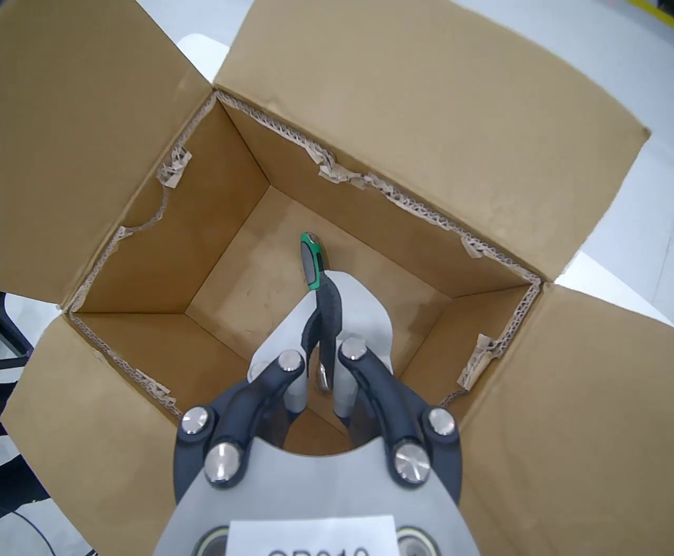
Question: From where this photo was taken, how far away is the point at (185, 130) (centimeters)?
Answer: about 21.3 cm

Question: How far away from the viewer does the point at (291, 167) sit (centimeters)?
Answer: about 25.0 cm

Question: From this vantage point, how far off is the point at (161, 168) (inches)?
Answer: about 8.4 in

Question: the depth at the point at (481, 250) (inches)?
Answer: about 6.9 in

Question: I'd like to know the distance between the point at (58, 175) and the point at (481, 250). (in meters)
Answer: about 0.305 m

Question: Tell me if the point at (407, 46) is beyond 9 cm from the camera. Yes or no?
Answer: yes

